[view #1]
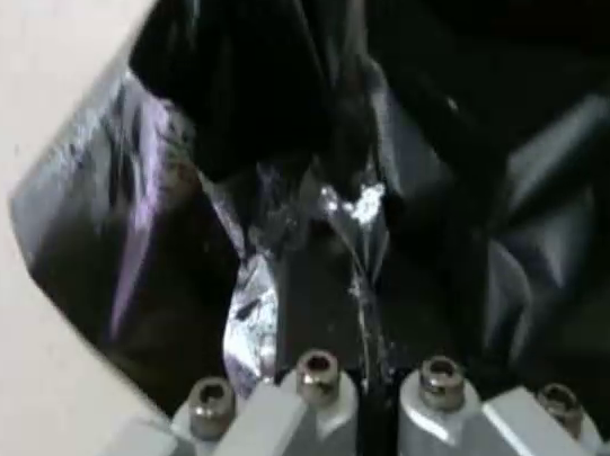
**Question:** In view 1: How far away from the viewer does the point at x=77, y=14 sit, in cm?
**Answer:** 21.1 cm

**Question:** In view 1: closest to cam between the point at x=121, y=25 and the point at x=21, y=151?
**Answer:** the point at x=121, y=25

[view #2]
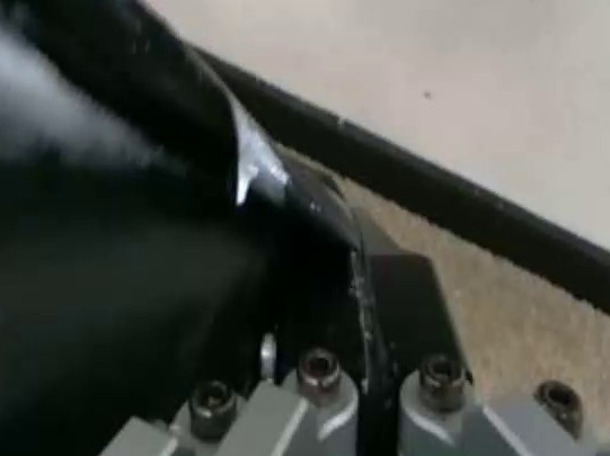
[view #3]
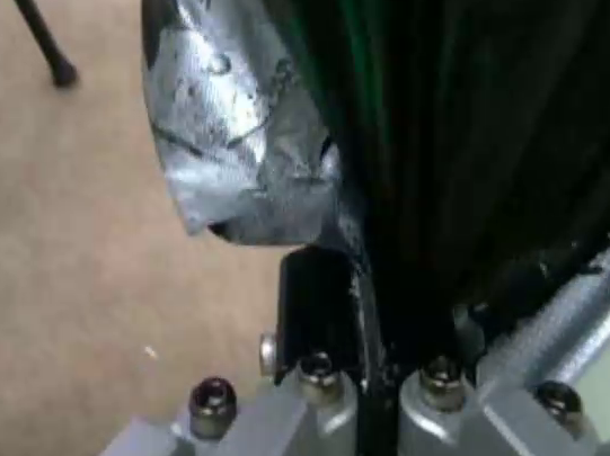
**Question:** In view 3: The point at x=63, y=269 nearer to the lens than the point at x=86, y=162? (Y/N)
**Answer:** Y

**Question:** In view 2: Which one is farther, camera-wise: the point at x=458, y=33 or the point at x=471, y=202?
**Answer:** the point at x=471, y=202

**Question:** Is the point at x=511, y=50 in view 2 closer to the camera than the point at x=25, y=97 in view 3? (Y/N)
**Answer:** Y

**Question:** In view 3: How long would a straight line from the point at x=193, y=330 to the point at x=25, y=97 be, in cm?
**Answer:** 37.0 cm

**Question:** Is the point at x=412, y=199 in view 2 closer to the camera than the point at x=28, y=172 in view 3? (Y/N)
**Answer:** Y

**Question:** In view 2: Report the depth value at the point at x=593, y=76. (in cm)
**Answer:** 39.5 cm

